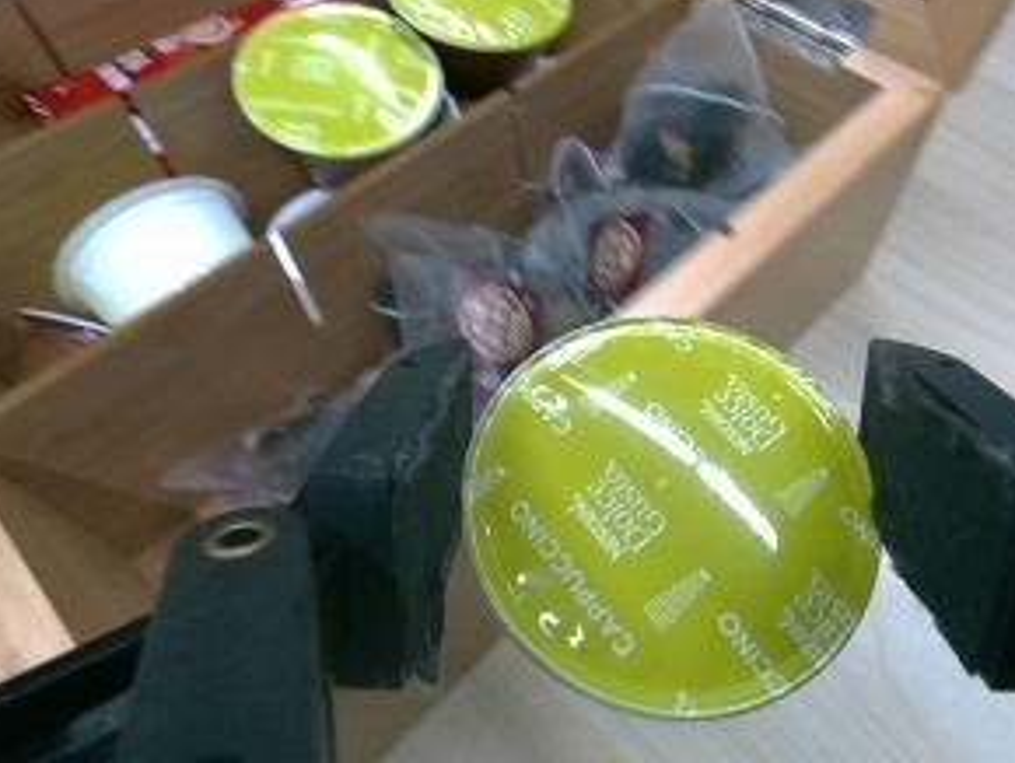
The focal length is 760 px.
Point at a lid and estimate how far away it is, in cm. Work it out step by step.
Position in the image: (677, 544)
Edges: (467, 518), (869, 518)
Apparent size = 869 − 467 = 402 px
Actual size ≈ 4.5 cm
Depth = focal length × actual size ÷ apparent size = 760 × 4.5 ÷ 402 = 8.5 cm
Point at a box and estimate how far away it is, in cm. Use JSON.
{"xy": [15, 467], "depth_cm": 14.8}
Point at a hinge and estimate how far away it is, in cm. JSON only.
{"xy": [806, 15], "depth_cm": 21.3}
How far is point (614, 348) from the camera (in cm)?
9.0
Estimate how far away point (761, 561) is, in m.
0.081
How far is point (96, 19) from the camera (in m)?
0.237
